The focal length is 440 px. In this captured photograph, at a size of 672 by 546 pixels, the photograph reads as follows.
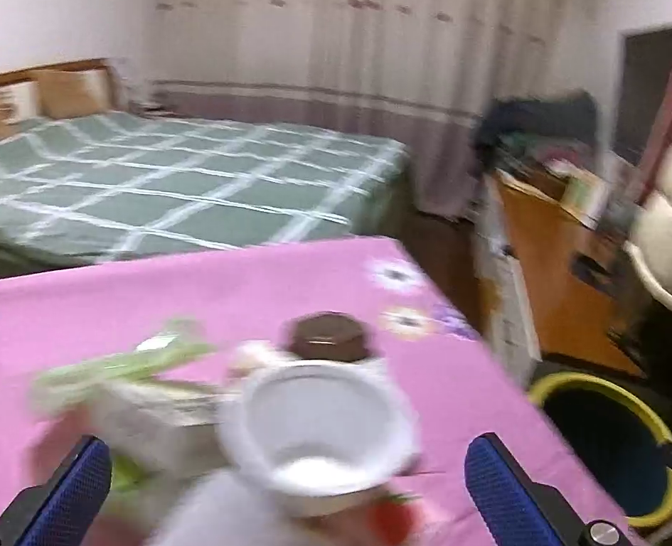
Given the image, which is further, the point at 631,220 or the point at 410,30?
the point at 410,30

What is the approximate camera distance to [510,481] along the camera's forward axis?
0.09 metres

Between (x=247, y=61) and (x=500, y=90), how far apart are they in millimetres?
1848

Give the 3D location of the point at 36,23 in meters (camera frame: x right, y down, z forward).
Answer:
(-1.750, -1.631, 1.906)

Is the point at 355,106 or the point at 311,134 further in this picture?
the point at 355,106

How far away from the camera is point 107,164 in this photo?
1.61m

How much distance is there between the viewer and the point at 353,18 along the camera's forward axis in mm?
2727

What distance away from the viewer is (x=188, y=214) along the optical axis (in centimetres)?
113.9

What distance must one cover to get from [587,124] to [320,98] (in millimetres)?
1838

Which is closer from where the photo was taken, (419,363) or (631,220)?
(419,363)

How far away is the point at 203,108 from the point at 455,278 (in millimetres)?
2305

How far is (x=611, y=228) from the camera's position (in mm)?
1553

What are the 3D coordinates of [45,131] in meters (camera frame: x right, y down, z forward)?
(-1.476, -0.790, 1.836)

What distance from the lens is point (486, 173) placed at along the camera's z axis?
2.28 m

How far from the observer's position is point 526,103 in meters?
2.22

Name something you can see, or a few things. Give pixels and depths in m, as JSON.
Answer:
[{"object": "box", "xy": [159, 415], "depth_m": 0.201}, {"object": "white bowl", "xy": [323, 429], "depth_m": 0.251}, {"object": "dark lid", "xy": [330, 339], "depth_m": 0.372}, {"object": "green checked bed", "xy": [173, 179], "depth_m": 1.437}, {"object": "pink tablecloth", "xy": [17, 293], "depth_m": 0.403}]

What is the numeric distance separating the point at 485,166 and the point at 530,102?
0.50m

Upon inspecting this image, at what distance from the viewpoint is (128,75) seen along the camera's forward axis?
287.5 cm
